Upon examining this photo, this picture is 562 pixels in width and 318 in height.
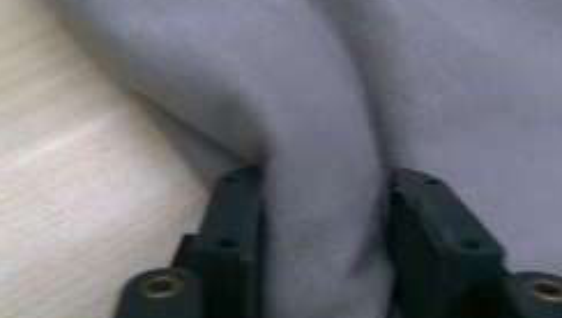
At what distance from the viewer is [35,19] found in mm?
135

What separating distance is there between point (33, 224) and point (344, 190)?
68 millimetres

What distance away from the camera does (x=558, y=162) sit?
11.3 cm

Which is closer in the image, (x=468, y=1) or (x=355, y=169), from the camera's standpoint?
(x=355, y=169)

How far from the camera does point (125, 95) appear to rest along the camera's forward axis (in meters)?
0.125

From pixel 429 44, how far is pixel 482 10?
0.095ft

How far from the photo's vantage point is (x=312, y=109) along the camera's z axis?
0.331ft

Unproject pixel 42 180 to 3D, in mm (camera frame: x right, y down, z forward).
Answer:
(-54, 5, 114)

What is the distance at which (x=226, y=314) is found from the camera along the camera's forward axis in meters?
0.072

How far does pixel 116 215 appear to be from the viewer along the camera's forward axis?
112mm

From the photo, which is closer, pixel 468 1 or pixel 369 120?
pixel 369 120

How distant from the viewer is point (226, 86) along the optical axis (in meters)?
0.095

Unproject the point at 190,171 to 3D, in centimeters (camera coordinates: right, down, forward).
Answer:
(-1.9, 0.3, 10.6)

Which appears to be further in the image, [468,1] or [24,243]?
[468,1]

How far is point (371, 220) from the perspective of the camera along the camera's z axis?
96 mm

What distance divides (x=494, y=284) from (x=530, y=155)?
51 millimetres

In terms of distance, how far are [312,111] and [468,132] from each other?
3.7 cm

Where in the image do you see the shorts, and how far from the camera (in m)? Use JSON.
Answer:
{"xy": [443, 58], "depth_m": 0.114}
